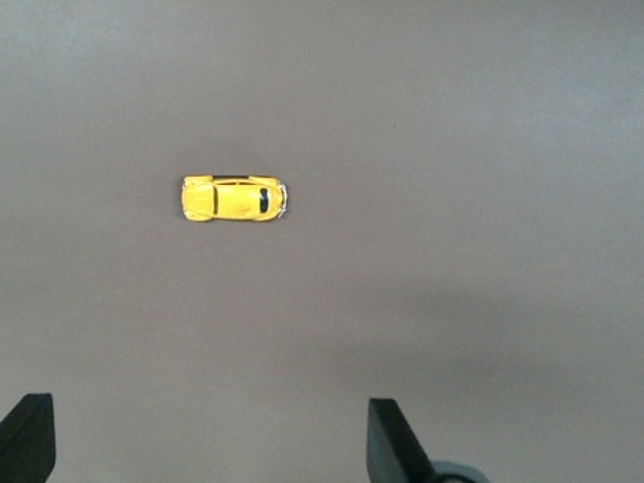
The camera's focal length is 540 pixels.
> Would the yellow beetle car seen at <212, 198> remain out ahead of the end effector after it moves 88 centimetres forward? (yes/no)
No
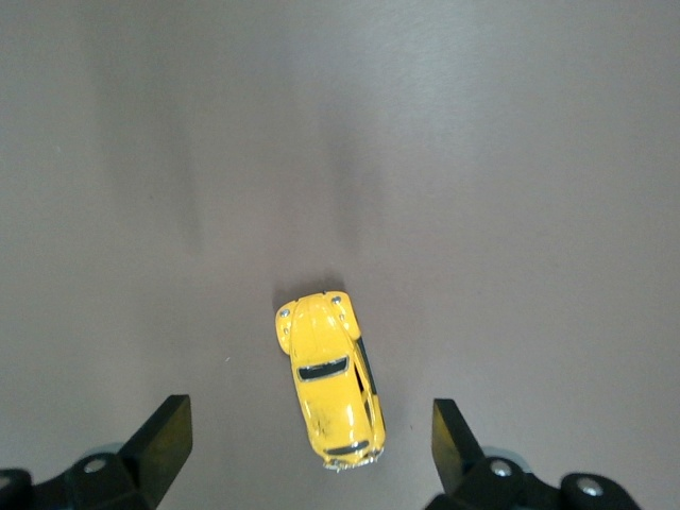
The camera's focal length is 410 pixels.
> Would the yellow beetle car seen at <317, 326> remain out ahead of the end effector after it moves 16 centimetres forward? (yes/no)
No
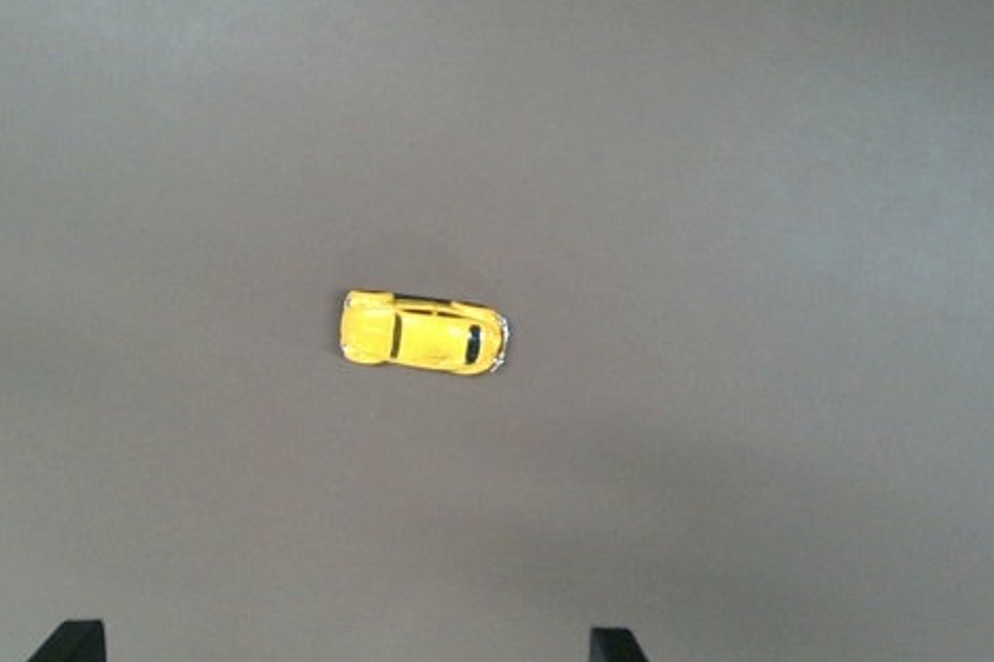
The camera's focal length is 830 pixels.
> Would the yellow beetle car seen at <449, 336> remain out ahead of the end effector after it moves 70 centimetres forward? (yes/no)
No
